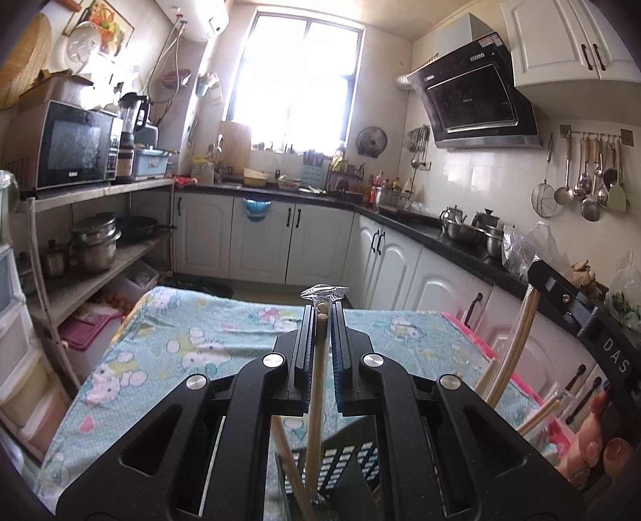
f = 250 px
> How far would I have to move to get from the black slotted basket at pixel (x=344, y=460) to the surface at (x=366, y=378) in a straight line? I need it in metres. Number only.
0.152
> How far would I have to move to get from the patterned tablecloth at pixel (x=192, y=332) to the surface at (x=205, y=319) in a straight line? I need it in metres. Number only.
0.051
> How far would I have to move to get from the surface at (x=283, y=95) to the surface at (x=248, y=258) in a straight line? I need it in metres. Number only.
1.514
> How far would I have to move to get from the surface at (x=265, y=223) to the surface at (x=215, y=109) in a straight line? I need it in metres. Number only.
1.190
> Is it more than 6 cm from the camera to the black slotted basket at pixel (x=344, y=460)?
yes
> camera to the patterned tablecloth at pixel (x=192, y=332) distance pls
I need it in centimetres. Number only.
39.6
